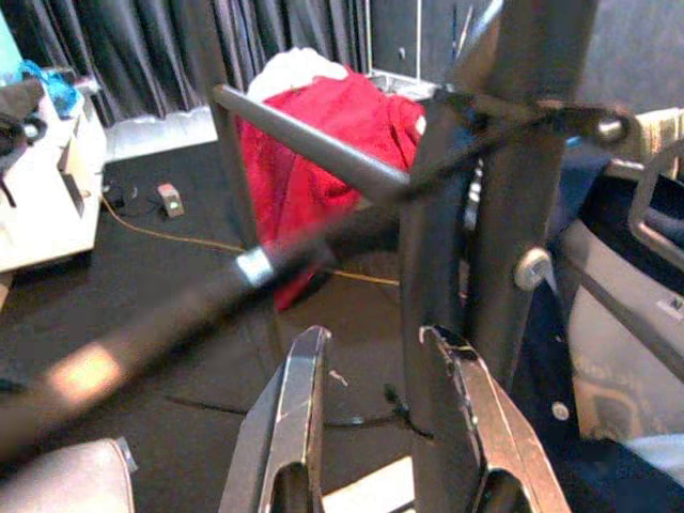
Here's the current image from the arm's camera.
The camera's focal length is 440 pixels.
Is it the case that pixel column 88, row 468 lies farther from the camera than pixel column 462, row 398?
A. Yes
B. No
A. Yes
Is it the case that pixel column 8, row 120 lies farther from the camera than pixel column 295, row 407?
A. No
B. Yes
B. Yes
Is it the case that pixel column 275, row 495 lies farther from the camera than pixel column 447, row 354?
A. Yes
B. No
B. No
I'd like to know the distance between pixel column 275, row 495 and pixel column 447, row 354.
A. 83 millimetres
B. 46 millimetres
B. 46 millimetres
Pixel column 464, row 368 — depth?
A. 88 millimetres
B. 182 millimetres
C. 379 millimetres
D. 42 millimetres
A. 88 millimetres
What's the 3D distance pixel column 88, row 468 to pixel column 464, row 368?
A. 348 millimetres
B. 1522 millimetres
C. 728 millimetres
D. 3182 millimetres
C. 728 millimetres
Measure pixel column 462, row 398 to pixel column 295, row 407, straight line.
A. 57 millimetres
B. 31 millimetres
B. 31 millimetres
